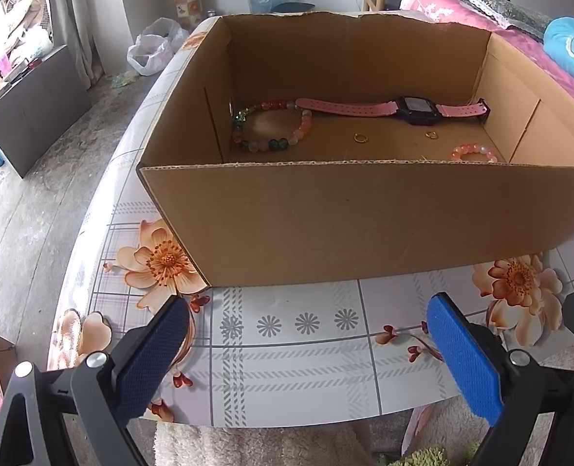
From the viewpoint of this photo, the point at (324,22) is 23 cm away.
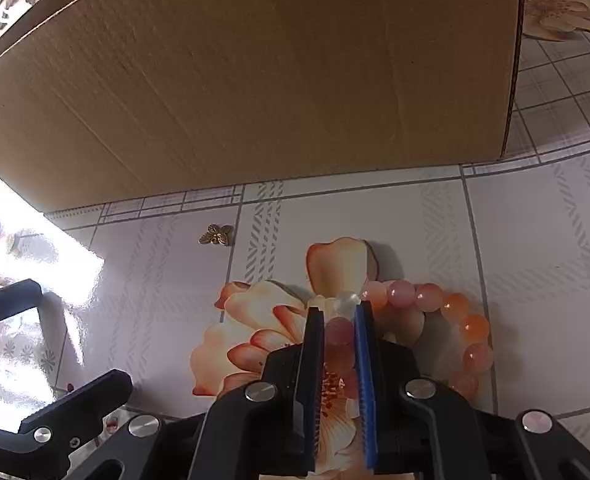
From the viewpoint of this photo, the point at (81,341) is 17 cm away.
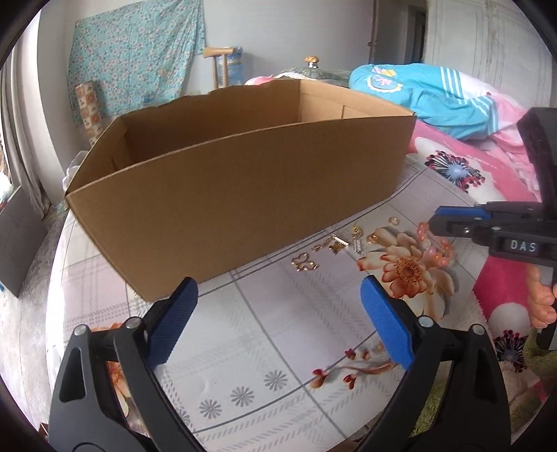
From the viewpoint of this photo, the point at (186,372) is 11 cm away.
